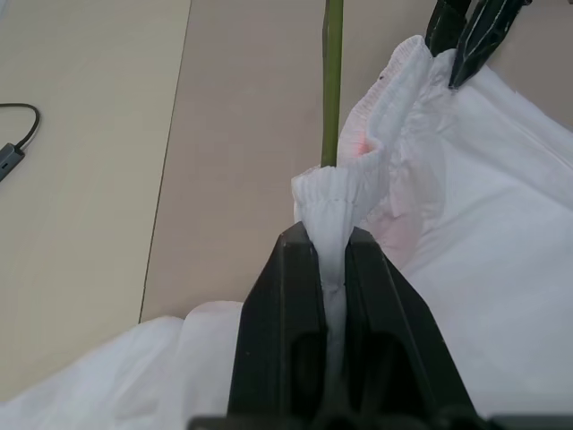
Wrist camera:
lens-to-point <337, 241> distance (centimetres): 7.4
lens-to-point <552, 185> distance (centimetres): 21.4
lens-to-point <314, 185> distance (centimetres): 7.7
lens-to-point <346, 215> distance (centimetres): 7.6
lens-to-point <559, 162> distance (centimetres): 21.6
